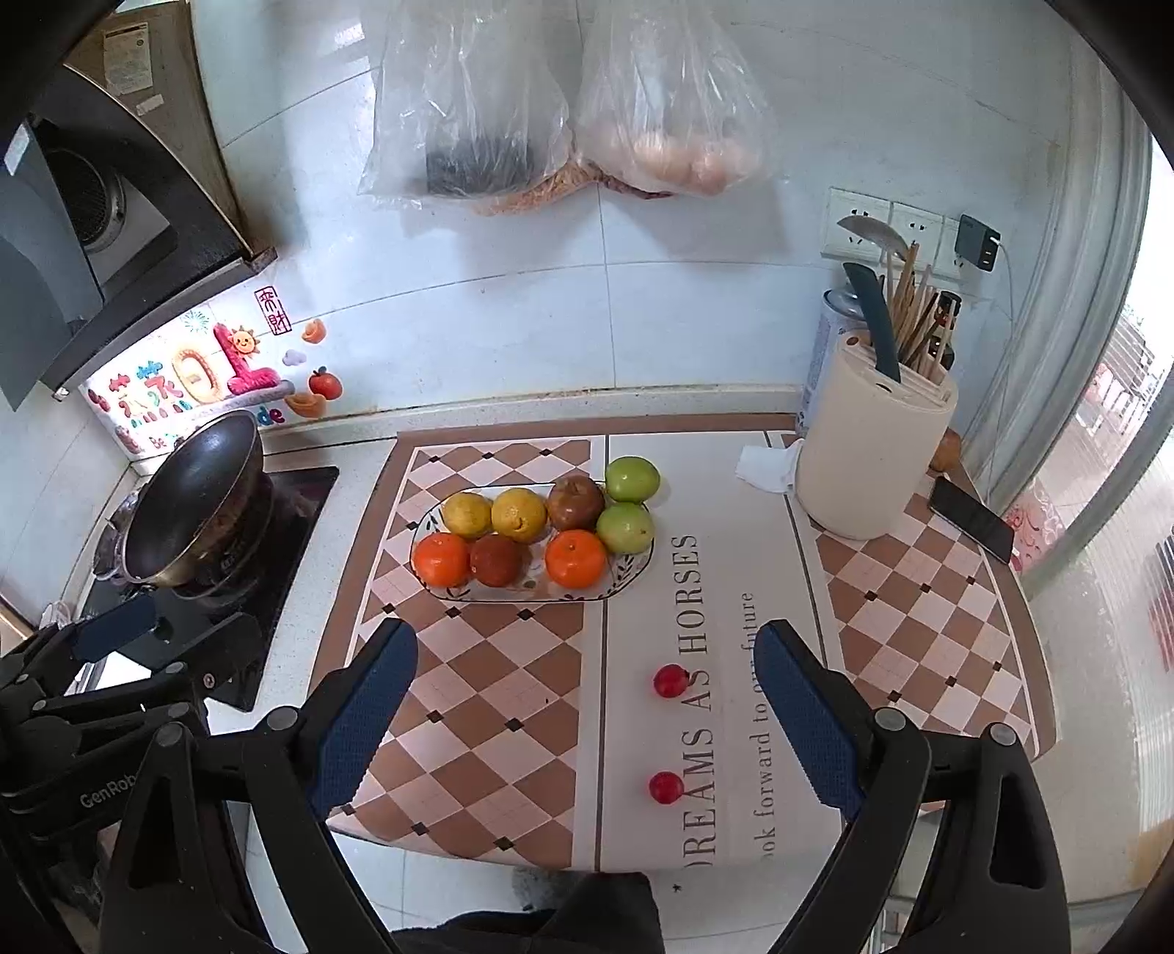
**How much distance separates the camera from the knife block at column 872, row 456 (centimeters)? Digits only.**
38.9

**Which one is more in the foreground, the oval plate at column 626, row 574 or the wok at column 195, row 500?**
oval plate

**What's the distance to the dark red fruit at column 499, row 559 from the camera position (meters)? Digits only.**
0.453

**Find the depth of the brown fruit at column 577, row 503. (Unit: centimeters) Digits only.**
47.7

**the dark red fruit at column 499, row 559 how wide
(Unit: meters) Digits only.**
0.064

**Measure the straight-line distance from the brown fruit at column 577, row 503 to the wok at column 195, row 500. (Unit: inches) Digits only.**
25.0

